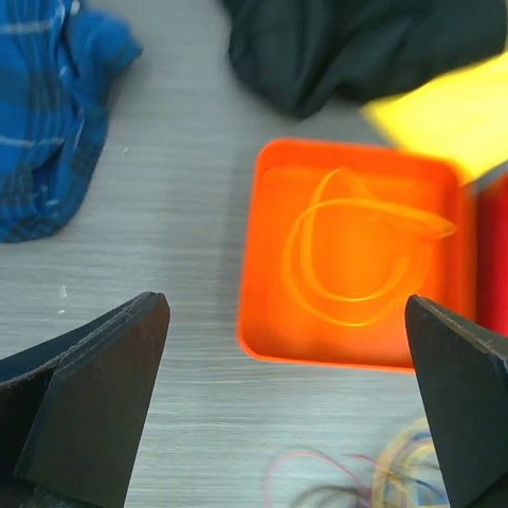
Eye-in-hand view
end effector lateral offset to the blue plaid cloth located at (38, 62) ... 0.228 metres left
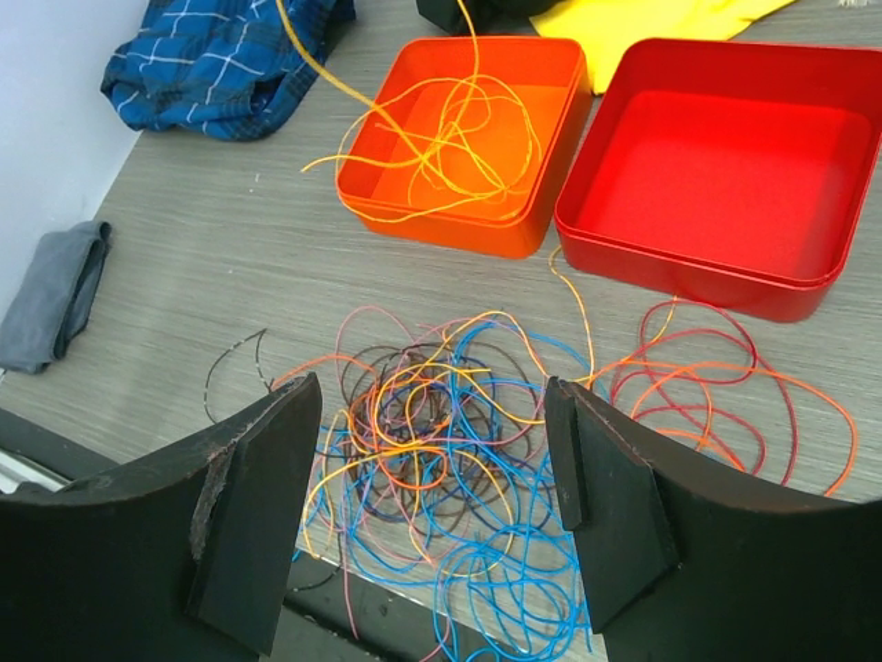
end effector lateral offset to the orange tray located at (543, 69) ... 0.093 metres right
